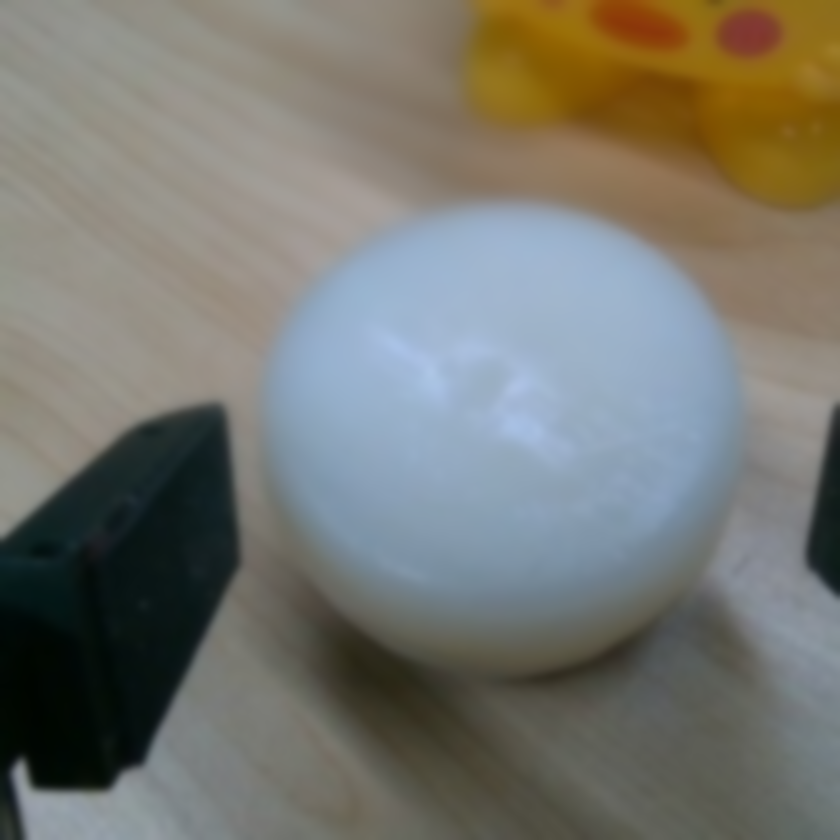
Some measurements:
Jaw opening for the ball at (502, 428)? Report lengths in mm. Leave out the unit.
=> 60
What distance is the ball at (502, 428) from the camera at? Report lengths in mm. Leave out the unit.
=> 91
